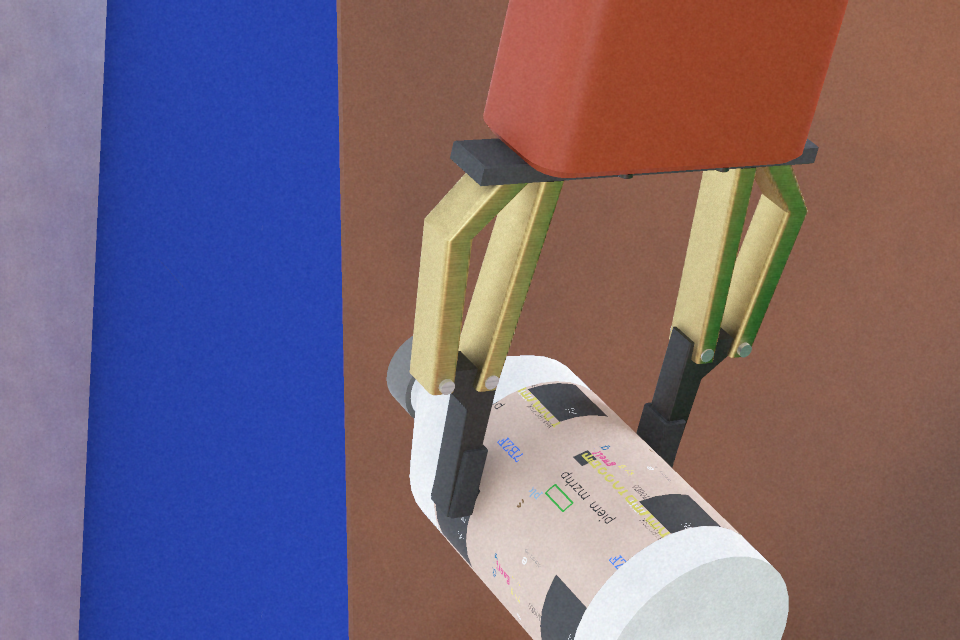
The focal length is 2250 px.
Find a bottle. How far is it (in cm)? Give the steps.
Position in the image: (589, 519)
Edges: (493, 593), (641, 440)
Size in the image = √((641 − 493)² + (593 − 440)²) = 213 px
True size ≈ 6.4 cm
Depth = focal length × true size / size in the image = 2250 × 6.4 / 213 = 67.6 cm
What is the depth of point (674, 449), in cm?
70.7
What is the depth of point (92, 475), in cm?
170.8
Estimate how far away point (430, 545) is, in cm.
85.1
